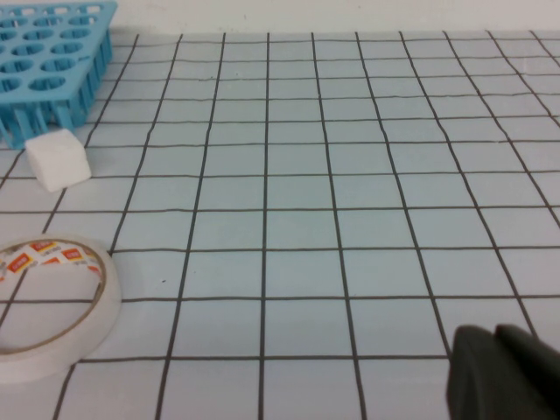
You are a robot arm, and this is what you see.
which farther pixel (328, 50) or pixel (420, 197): pixel (328, 50)
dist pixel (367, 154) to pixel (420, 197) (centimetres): 5.6
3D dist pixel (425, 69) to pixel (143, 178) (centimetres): 27.9
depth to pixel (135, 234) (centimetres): 32.3
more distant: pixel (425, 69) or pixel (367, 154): pixel (425, 69)
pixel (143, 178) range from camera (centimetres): 36.2
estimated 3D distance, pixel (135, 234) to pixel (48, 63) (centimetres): 16.5
